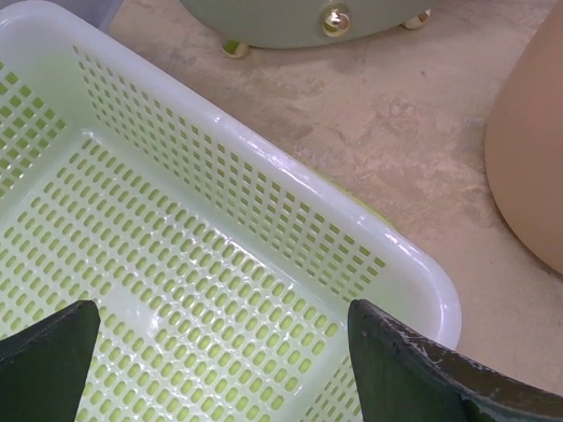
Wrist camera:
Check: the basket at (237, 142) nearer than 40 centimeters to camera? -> Yes
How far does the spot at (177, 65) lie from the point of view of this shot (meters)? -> 0.409
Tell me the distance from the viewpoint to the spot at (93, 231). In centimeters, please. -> 35.7
